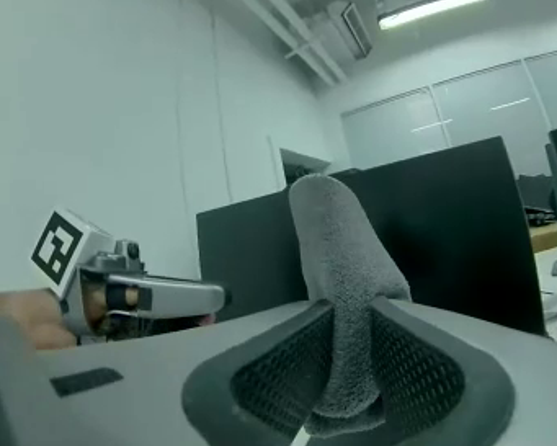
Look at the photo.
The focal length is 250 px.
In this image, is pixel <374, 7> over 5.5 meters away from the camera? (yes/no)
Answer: No.
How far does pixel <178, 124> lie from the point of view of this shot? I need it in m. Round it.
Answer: I'd say 1.32 meters.
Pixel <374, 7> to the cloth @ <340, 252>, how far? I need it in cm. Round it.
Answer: Just about 363 centimeters.
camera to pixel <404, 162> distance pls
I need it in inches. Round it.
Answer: I'd estimate 12 inches.
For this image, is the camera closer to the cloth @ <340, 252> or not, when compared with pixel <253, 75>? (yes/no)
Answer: Yes.
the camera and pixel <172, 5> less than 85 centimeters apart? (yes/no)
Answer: No.
